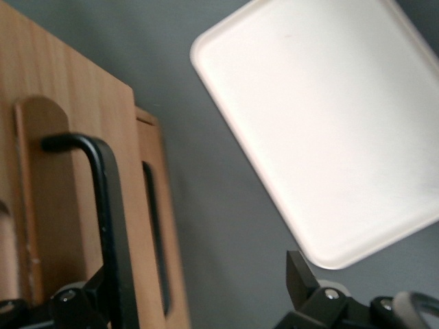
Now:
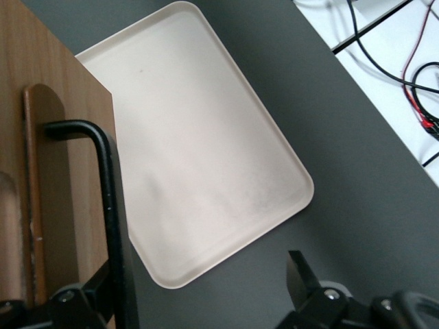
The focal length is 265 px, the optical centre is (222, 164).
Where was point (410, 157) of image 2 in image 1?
out of view
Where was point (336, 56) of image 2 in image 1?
out of view
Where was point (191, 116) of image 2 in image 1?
[347, 83]
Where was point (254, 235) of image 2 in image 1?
[424, 217]
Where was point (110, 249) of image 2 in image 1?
on the gripper
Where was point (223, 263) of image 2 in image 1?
[387, 245]
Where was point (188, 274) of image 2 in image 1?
[347, 255]
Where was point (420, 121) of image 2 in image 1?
out of view
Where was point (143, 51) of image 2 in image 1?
[288, 12]
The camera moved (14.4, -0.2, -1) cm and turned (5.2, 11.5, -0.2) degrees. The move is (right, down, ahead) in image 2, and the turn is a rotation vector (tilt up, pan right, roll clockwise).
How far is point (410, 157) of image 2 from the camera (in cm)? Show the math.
In image 1: out of view, so can't triangulate
Depth by eye ≈ 40.8 cm
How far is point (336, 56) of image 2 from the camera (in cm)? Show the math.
In image 1: out of view, so can't triangulate
Depth by eye ≈ 43.5 cm
